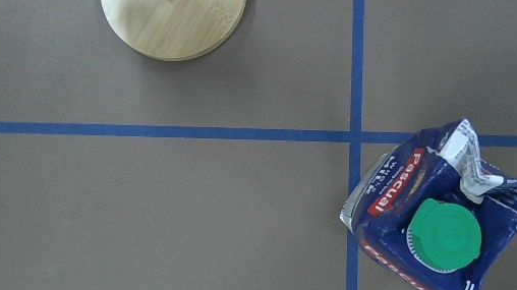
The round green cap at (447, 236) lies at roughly 21.6 cm from the camera.
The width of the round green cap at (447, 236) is 3.4 cm.
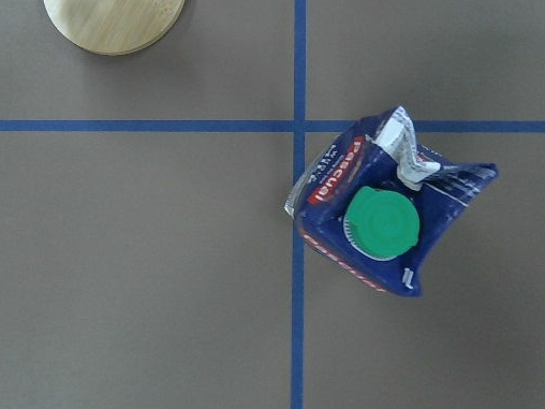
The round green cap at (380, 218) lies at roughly 22.7 cm from the camera.
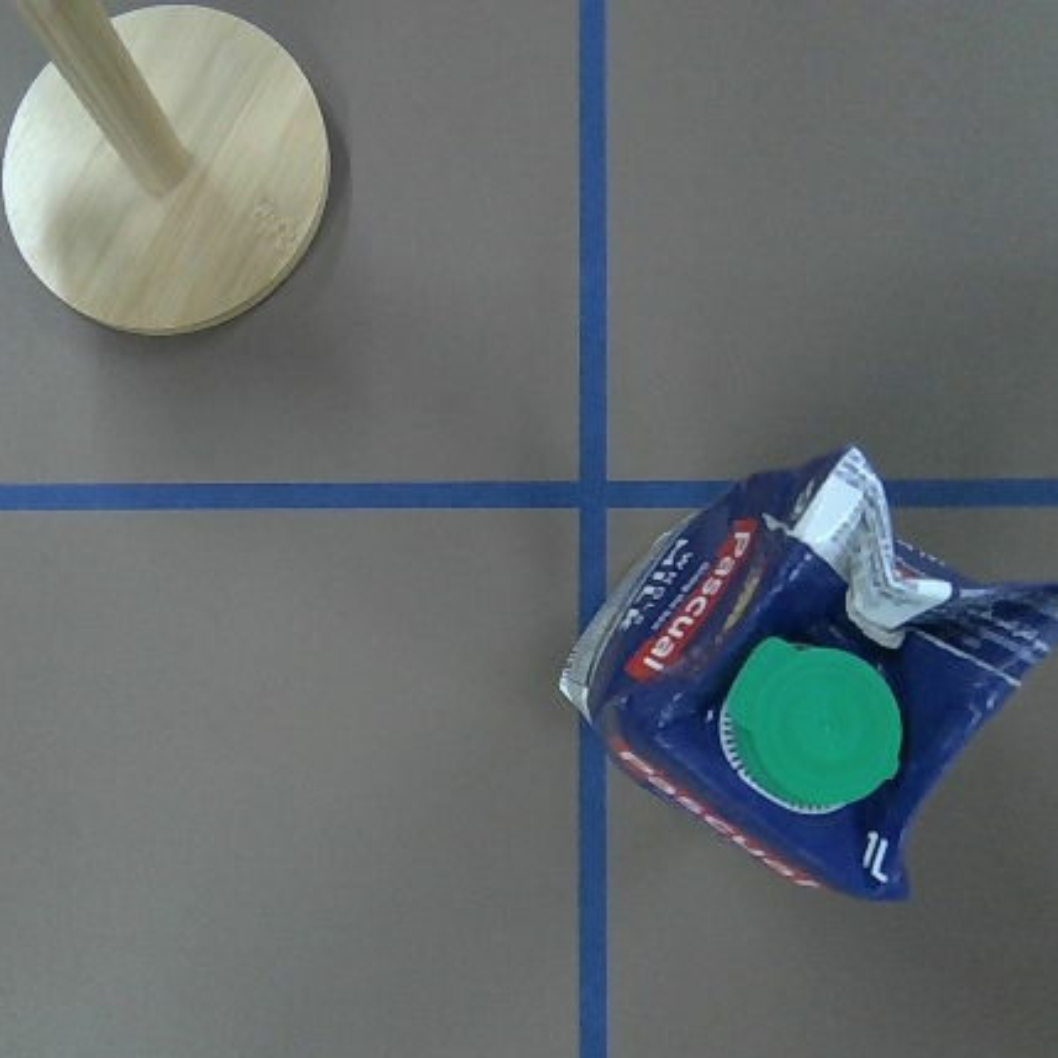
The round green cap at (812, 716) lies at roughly 22.1 cm from the camera.
